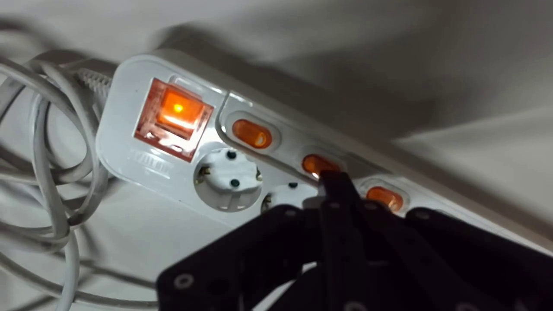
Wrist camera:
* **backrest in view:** NO.
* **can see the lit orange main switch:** YES.
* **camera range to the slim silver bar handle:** Not in this picture.
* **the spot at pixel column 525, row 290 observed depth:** 92 mm.
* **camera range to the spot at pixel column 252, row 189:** 191 mm.
